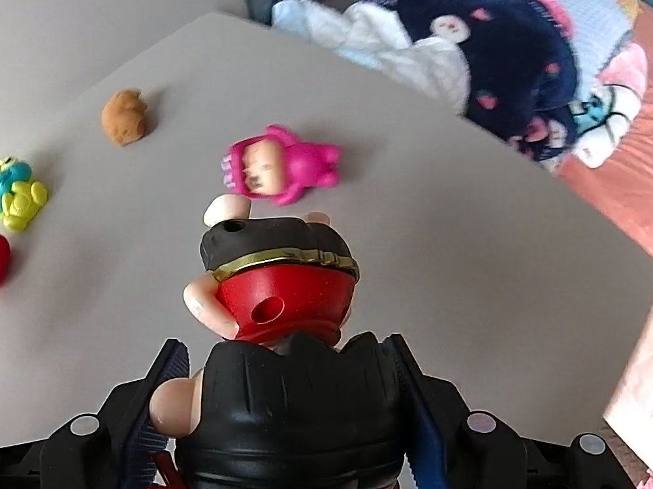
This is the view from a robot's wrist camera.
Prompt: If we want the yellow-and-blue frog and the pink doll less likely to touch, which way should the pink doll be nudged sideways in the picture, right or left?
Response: Right.

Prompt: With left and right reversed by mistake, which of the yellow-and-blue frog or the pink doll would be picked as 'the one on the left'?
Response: The pink doll.

